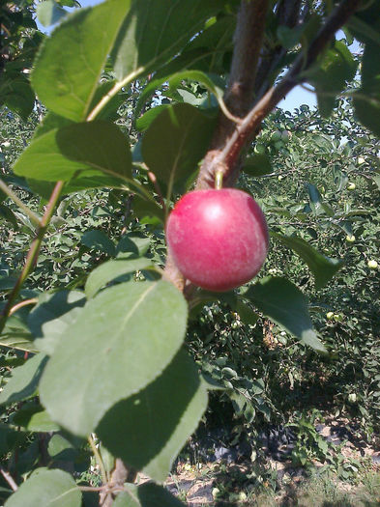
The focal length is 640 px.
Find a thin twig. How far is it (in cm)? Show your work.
Position in the image: (99, 460)
Opposite edges: (90, 435), (106, 483)
Apparent size = sqrt((106 - 90)^2 + (483 - 435)^2) = 51 px
True size: about 3.4 cm
Distance = focal length * true size / apparent size = 640 * 3.4 / 51 = 42.7 cm
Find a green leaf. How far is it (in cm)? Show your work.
Position in the image: (113, 352)
Opposite edges: (51, 415), (173, 286)
Apparent size = sqrt((173 - 51)^2 + (415 - 286)^2) = 178 px
True size: about 8.5 cm
Distance = focal length * true size / apparent size = 640 * 8.5 / 178 = 30.6 cm
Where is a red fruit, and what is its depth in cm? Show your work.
Position in the image: (218, 238)
Opposite edges: (188, 193), (247, 281)
Apparent size = sqrt((247 - 188)^2 + (281 - 193)^2) = 106 px
True size: about 5.7 cm
Distance = focal length * true size / apparent size = 640 * 5.7 / 106 = 34.4 cm
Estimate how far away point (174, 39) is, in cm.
36.2
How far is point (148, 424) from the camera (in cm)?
35.1
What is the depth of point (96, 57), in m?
0.330
